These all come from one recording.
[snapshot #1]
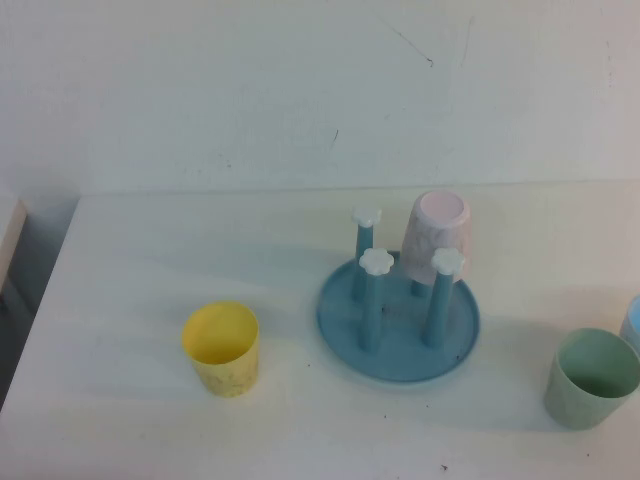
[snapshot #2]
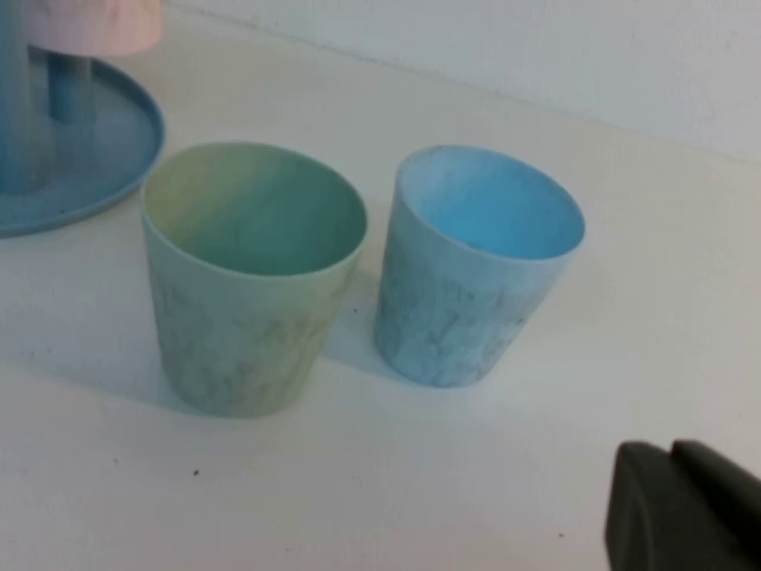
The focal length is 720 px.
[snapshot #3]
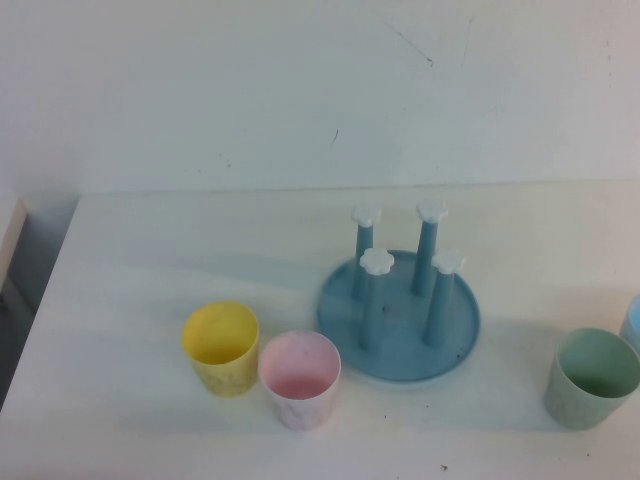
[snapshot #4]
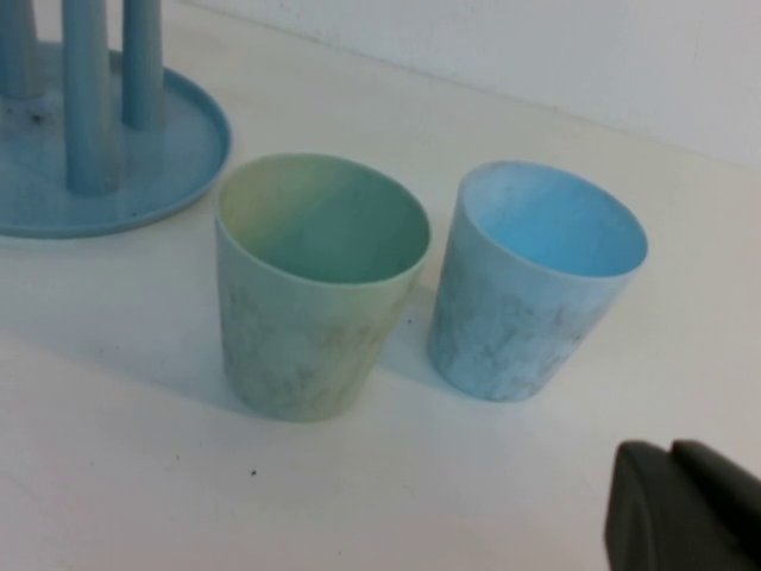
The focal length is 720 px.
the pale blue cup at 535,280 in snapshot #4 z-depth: 0.262 metres
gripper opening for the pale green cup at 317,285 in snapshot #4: 0.067 metres
